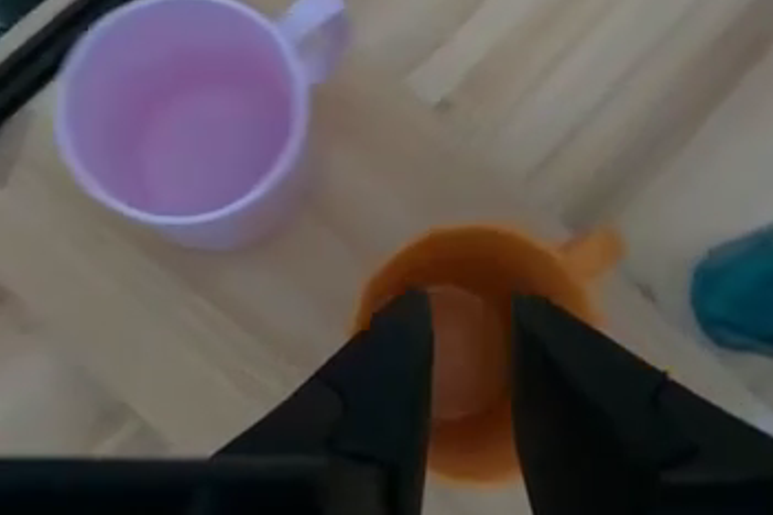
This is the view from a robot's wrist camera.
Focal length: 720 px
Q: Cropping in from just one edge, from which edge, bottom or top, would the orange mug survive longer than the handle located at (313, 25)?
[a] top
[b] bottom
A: a
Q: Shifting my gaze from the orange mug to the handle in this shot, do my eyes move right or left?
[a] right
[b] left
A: b
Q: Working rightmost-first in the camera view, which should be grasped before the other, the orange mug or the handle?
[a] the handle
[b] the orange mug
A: b
